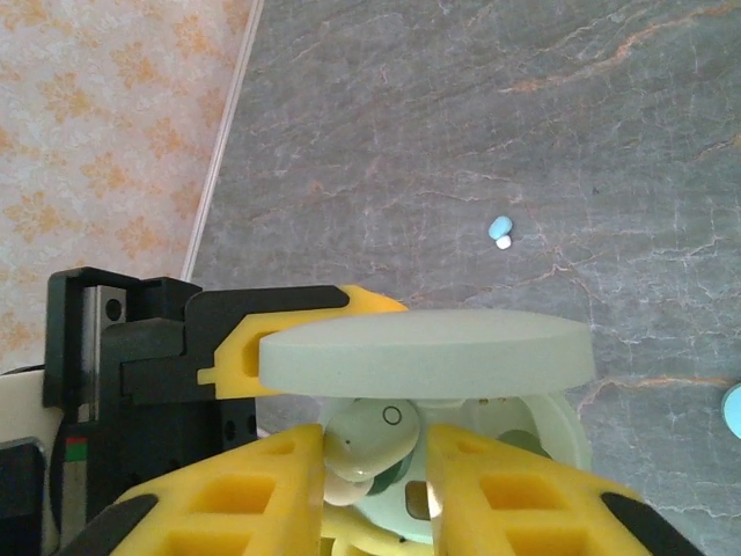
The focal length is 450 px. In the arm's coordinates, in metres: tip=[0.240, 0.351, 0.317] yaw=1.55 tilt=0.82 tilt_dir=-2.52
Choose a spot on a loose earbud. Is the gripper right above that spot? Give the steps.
Loose earbud: at (501, 232)
Where the gripper would land: (376, 444)
Gap right in the picture ≈ -0.057 m, after correcting for the viewing angle (in raw pixels, the point is right of the landing spot)
Gap up in the picture ≈ 0.118 m
Picture right, in the arm's axes = (cos(yaw), sin(yaw)) = (cos(1.55), sin(1.55)) = (0.021, 1.000)
Picture up, in the arm's axes = (-sin(yaw), cos(yaw)) = (-1.000, 0.021)
Move = gap right × picture right + gap up × picture up = -0.057 × (0.021, 1.000) + 0.118 × (-1.000, 0.021) = (-0.119, -0.055) m
Goal = tip + move = (0.240, 0.351) + (-0.119, -0.055) = (0.121, 0.296) m
Length of the move = √((-0.119)² + (-0.055)²) = 0.131 m
Lined up (within 0.02 m)? 0.131 ≥ 0.02, so no
